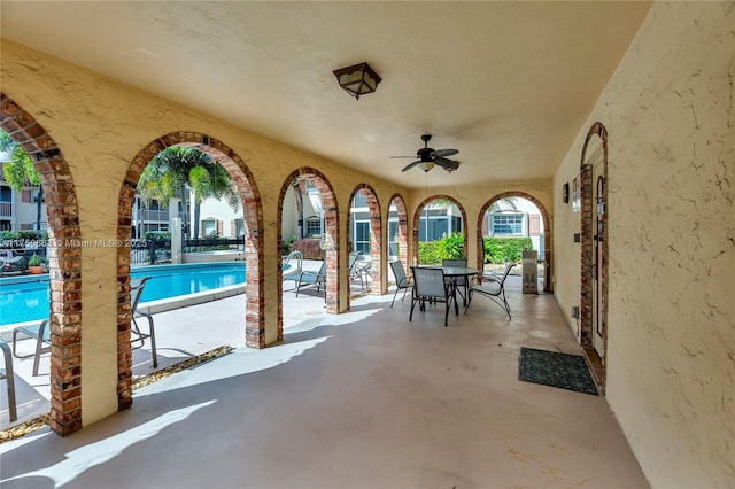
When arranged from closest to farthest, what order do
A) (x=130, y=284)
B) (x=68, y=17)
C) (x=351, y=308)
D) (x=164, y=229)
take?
(x=68, y=17) → (x=130, y=284) → (x=351, y=308) → (x=164, y=229)

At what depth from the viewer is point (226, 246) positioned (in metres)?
15.2

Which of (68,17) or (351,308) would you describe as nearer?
(68,17)

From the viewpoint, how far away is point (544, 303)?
21.2ft

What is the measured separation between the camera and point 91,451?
7.03 feet

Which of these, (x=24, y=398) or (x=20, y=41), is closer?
(x=20, y=41)

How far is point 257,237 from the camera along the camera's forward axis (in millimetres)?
4020

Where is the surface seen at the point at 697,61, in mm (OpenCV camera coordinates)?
(1403, -778, 1390)

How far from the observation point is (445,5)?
179cm

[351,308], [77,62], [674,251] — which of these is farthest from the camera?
[351,308]

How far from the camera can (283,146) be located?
445 centimetres

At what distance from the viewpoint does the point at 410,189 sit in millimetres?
8938

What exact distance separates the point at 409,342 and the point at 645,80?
10.9ft

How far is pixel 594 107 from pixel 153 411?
4873 mm

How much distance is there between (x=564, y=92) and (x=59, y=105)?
4033 mm

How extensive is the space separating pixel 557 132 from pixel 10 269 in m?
14.6

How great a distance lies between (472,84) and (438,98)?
36cm

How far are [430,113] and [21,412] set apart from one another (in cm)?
440

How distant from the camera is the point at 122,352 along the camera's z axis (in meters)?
2.67

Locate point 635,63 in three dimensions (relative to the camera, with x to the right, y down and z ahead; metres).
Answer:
(1.74, -1.17, 2.12)

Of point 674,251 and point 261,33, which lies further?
point 261,33

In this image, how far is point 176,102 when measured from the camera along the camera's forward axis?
3084 millimetres

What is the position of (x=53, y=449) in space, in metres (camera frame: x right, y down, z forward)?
(-2.08, 1.36, 2.17)
